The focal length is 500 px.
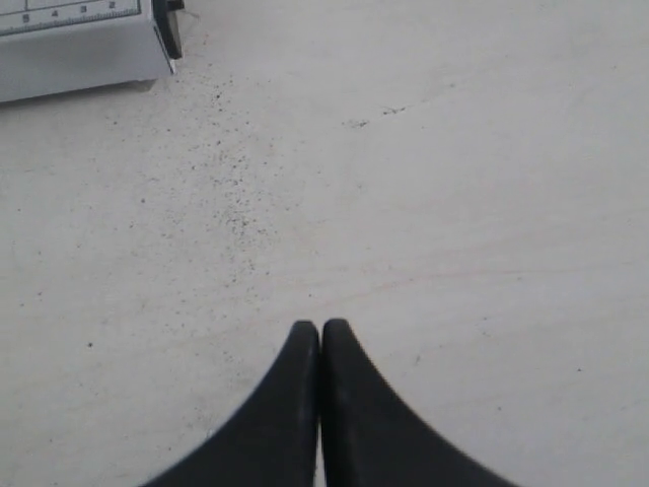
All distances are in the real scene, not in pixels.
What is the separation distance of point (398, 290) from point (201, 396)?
0.077 metres

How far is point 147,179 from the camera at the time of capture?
0.199 metres

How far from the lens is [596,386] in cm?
17.0

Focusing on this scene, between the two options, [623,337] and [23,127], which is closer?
[623,337]

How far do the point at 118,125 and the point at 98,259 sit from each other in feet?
0.191

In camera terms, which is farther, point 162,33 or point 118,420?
point 162,33

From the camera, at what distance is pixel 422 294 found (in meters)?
0.182

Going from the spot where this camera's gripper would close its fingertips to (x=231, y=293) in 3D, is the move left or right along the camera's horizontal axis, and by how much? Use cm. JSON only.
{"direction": "left", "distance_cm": 3.3}

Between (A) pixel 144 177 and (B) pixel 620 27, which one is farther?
(B) pixel 620 27

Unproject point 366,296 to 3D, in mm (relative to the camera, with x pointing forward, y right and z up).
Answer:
(181, 16, -27)

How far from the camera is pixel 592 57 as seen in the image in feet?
0.727

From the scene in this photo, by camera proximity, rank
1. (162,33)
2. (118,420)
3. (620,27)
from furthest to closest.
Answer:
(620,27), (162,33), (118,420)

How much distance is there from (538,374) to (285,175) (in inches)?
4.60

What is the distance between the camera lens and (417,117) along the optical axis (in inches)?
8.27

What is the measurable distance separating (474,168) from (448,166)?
0.010 meters

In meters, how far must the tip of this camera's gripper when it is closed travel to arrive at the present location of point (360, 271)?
0.068

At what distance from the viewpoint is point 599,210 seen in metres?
0.194

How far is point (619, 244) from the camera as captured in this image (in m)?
0.189

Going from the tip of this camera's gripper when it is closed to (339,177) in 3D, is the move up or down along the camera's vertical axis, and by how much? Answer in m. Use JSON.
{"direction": "up", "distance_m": 0.050}

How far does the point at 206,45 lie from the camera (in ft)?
0.735

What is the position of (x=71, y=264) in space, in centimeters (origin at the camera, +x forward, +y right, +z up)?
(18.6, -9.3, -1.5)

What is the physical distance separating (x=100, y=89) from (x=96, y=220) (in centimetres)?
6.1

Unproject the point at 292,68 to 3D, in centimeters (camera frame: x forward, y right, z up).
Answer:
(21.9, -1.3, 6.8)

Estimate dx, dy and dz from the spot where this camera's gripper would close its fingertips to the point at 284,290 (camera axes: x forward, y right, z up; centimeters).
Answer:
(6.2, -1.3, 0.7)

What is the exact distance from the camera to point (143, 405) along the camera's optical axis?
167 mm

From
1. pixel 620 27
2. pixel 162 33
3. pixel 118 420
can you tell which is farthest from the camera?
pixel 620 27

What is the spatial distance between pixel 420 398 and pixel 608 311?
75mm
